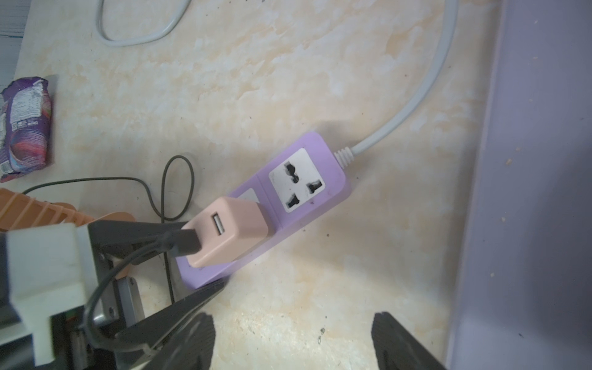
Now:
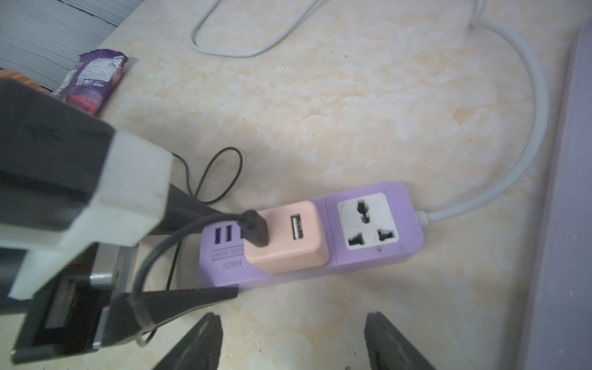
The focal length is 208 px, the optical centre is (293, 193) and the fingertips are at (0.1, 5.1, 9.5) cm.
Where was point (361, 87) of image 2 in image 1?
[286, 40]
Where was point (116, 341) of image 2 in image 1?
[131, 365]
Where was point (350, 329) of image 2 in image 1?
[318, 299]
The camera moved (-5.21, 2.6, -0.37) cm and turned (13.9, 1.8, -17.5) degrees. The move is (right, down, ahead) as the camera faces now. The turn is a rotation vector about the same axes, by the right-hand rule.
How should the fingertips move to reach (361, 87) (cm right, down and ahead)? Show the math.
Same point in image 1: (286, 40)
Lens distortion: small
Without the rotation = (286, 40) rotated by (-13.9, -1.8, 17.5) degrees = (314, 110)
Shift in x = 314 − 361 = -47 px
Pixels from centre = 314 − 293 = 21 px
Depth = (focal length × move right − pixels from centre × move ahead) / shift = (208 × (-5.21) − 21 × (-0.37)) / (-47) = (-1083.68 − (-7.77)) / (-47) = -1075.91 / (-47) = 22.9 cm
Right of the camera ≈ 7.5 cm
Down from the camera ≈ -10.8 cm
Offset = (right, down, depth) − fingertips = (7.5, -10.8, 22.9) − (0.1, 5.1, 9.5) = (7.4, -15.9, 13.4) cm
If I closed now, would that point be between the fingertips? no
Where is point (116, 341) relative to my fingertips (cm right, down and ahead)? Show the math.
Same point in image 1: (131, 365)
Lens distortion: small, but non-square pixels can throw off triangulation
Estimated depth ≈ 10.6 cm
Right of the camera ≈ -9.1 cm
Down from the camera ≈ 7.1 cm
Offset = (right, down, depth) − fingertips = (-9.1, 7.1, 10.6) − (0.1, 5.1, 9.5) = (-9.2, 2.0, 1.1) cm
If I closed now, would that point be between the fingertips? no
